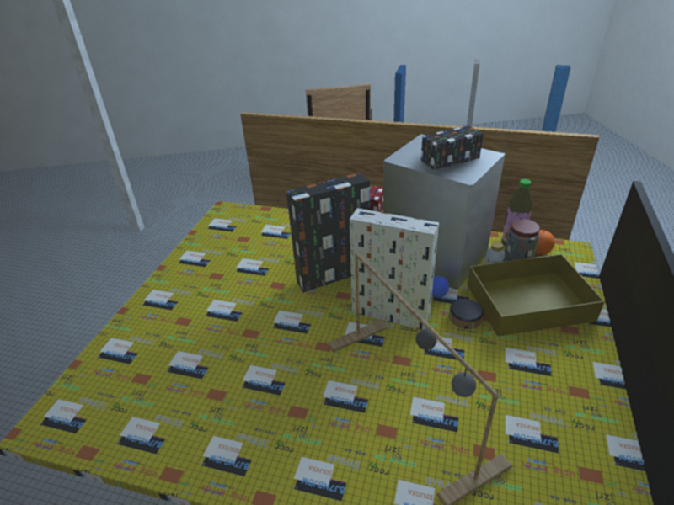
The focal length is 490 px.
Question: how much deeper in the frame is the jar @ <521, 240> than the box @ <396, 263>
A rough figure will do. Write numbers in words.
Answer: Twenty centimetres.

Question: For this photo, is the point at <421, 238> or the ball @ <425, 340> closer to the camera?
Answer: The ball @ <425, 340>.

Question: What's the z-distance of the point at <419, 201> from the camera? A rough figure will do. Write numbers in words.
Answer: One hundred thirty centimetres.

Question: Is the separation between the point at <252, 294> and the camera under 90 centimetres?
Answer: No.

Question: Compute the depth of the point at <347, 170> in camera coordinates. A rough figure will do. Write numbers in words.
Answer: One hundred ninety-eight centimetres.

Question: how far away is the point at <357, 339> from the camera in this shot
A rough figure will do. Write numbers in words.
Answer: One hundred twenty-three centimetres.

